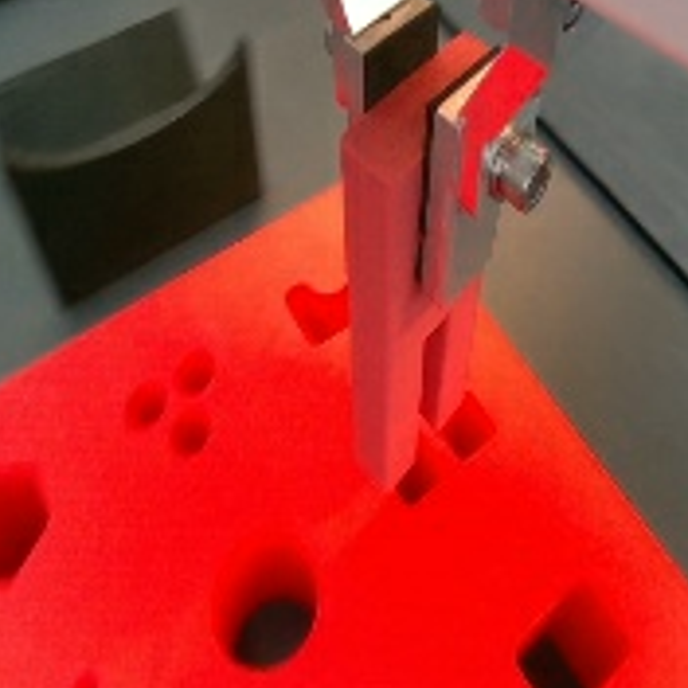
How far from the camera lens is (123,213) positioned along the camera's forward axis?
1.014 ft

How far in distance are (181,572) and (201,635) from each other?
1.8cm

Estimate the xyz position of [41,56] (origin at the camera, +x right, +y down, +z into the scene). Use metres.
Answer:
(-0.201, -0.143, 0.417)

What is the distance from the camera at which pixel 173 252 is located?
0.338 m

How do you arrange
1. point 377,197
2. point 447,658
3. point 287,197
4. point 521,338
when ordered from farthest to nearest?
point 287,197, point 521,338, point 447,658, point 377,197

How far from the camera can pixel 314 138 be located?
37.9 cm

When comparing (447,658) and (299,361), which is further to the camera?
(299,361)

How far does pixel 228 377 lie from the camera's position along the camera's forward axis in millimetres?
239

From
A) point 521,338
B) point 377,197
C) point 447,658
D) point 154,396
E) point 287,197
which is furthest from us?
point 287,197

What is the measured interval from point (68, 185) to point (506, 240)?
0.222m

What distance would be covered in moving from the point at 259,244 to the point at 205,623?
125 millimetres

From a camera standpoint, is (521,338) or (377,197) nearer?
(377,197)

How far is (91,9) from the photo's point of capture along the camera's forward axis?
0.443 metres

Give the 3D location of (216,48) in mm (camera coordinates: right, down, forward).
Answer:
(-86, -150, 421)

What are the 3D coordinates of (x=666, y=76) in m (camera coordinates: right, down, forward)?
(0.183, -0.114, 0.337)

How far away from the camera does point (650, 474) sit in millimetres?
272

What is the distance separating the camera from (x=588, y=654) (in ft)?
0.711

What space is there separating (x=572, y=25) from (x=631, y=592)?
15.9 centimetres

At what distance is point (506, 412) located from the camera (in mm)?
232

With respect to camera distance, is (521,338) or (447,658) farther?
(521,338)

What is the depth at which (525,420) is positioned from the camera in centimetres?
23.0

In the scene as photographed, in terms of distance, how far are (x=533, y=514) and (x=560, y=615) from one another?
36 millimetres

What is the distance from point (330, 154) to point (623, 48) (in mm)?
180
